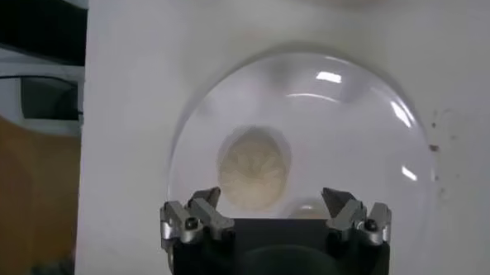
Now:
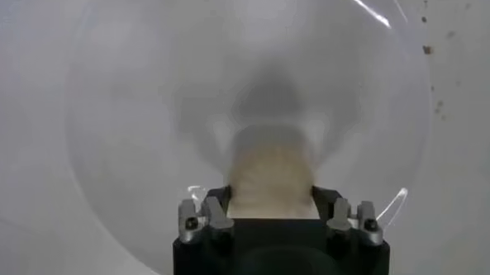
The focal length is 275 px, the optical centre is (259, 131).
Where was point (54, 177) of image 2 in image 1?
[151, 223]
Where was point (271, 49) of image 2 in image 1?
[318, 141]
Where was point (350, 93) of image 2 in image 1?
[374, 178]
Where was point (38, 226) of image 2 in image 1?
[135, 258]
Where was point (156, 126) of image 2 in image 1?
[229, 192]
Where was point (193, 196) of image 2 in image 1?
hidden
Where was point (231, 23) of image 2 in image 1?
[291, 121]
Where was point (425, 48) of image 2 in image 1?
[432, 146]
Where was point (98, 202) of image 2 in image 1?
hidden
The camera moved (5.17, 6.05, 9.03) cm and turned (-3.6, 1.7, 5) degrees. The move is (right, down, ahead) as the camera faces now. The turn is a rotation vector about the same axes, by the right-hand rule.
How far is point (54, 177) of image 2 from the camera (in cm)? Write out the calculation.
In image 1: (151, 223)
Lens distortion: small
With the camera's turn undone = (151, 223) rotated by (3.6, -1.7, -5) degrees = (151, 214)
Shift in x = 151 - 54 = 97 px
Pixels from centre = 151 - 259 = -108 px
Depth = (focal length × move right - pixels from centre × move ahead) / shift = (275 × 5.17 - (-108) × 9.03) / 97 = (1421.75 - (-975.24)) / 97 = 2396.99 / 97 = 24.7 cm
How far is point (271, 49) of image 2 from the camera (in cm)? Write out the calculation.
In image 1: (318, 141)
Lens distortion: small
With the camera's turn undone = (318, 141) rotated by (3.6, -1.7, -5) degrees = (309, 119)
Shift in y = 119 - 49 = 70 px
Pixels from centre = 119 - 131 = -12 px
Depth = (focal length × move down - pixels from centre × move ahead) / shift = (275 × 6.05 - (-12) × 9.03) / 70 = (1663.75 - (-108.36)) / 70 = 1772.11 / 70 = 25.3 cm
